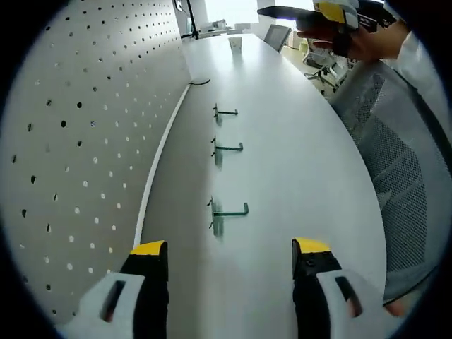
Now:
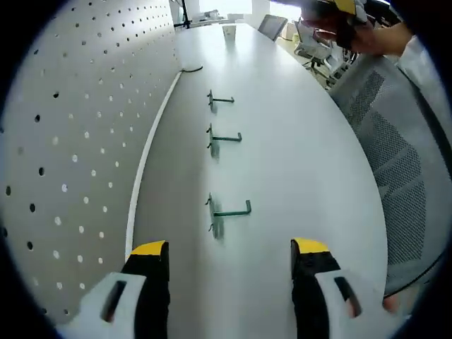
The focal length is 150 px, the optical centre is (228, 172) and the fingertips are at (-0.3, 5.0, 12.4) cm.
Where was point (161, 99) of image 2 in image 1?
[170, 112]
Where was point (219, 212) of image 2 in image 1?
[220, 212]
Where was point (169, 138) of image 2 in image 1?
[178, 146]
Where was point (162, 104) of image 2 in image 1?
[171, 116]
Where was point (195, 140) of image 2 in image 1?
[200, 148]
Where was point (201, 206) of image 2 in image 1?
[204, 207]
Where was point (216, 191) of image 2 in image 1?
[218, 194]
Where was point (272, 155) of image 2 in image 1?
[271, 163]
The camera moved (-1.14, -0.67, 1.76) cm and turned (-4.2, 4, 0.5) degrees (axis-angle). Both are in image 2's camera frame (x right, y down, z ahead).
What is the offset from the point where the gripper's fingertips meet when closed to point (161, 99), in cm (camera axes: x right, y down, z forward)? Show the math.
Match in image 1: (170, 112)
Lens distortion: too large to triangulate
Depth by eye ~ 23.3 cm
Right of the camera ~ -12.4 cm
Down from the camera ~ -13.4 cm
From the fingertips = (right, down, depth) - fingertips = (-12.4, -13.4, 23.3) - (-0.3, 5.0, 12.4) = (-12.1, -18.4, 10.9) cm
Between the fingers? no
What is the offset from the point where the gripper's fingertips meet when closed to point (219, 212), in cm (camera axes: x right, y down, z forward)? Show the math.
Match in image 1: (220, 212)
Lens distortion: small
Without the rotation = (220, 212) rotated by (4.2, -4, -0.5) degrees = (210, 201)
Shift in y = 201 - 212 = -11 px
Pixels from centre = 201 - 172 = 29 px
Depth = (focal length * move down - pixels from centre * move ahead) / shift = (150 * (-0.67) - 29 * 1.76) / (-11) = (-100.5 - 51.04) / (-11) = -151.54 / (-11) = 13.8 cm
Right of the camera = (x - centre x) * depth / focal length = (219 - 228) * 13.8 / 150 = -0.8 cm
Down from the camera = (y - centre y) * depth / focal length = (212 - 172) * 13.8 / 150 = 3.7 cm
From the fingertips = (right, down, depth) - fingertips = (-0.8, 3.7, 13.8) - (-0.3, 5.0, 12.4) = (-0.5, -1.3, 1.4) cm
Between the fingers? maybe
